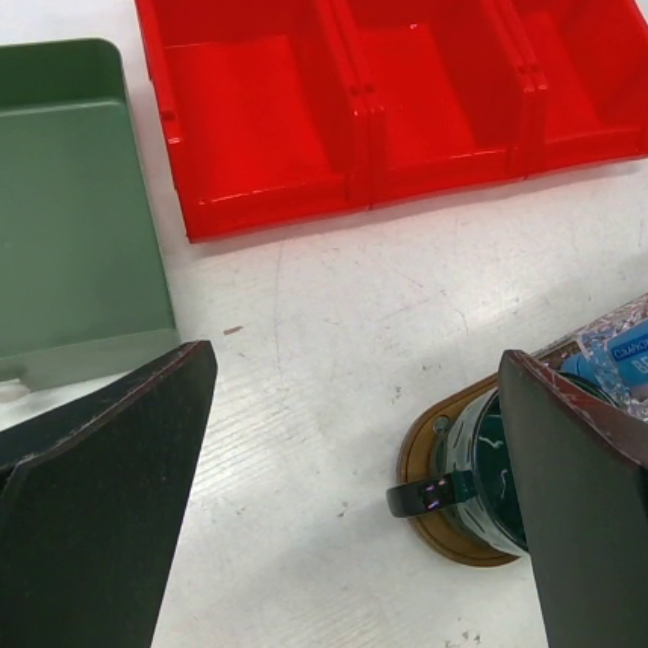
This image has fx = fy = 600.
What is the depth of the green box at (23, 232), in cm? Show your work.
Physical size ≈ 20.4 cm
Endpoints: (9, 47), (36, 388)
Apparent size = √((36 − 9)² + (388 − 47)²) = 342 px
Depth = focal length × physical size / apparent size = 600 × 20.4 / 342 = 35.8 cm
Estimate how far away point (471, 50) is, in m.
0.445
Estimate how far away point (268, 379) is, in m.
0.375
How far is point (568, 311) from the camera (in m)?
0.437
